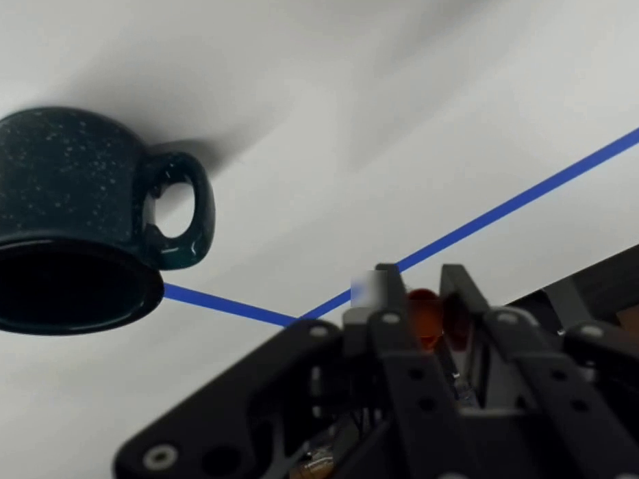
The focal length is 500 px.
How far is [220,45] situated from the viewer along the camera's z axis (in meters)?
0.271

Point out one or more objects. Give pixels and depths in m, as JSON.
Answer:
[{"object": "mug", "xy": [58, 188], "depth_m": 0.251}]

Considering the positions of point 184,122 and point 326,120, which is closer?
point 184,122

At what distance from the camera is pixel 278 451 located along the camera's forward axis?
104 millimetres

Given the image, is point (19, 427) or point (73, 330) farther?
point (19, 427)

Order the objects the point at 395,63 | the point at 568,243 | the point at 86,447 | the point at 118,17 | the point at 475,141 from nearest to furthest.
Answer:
the point at 118,17 < the point at 395,63 < the point at 475,141 < the point at 568,243 < the point at 86,447

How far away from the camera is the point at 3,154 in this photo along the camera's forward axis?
26.3cm

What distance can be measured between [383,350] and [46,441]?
89.7cm

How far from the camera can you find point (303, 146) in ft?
1.153

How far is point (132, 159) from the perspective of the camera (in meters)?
0.298

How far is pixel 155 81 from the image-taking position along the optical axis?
282mm

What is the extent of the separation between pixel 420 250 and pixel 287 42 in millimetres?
289

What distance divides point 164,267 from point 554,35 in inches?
10.91

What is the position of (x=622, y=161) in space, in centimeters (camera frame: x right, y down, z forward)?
(27.4, -7.1, 45.1)

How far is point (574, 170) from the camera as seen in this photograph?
1.466 ft

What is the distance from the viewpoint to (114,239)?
25.2 cm

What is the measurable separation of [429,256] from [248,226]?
210mm

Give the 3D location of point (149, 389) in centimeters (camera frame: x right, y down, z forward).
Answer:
(-23.9, 21.2, 71.1)
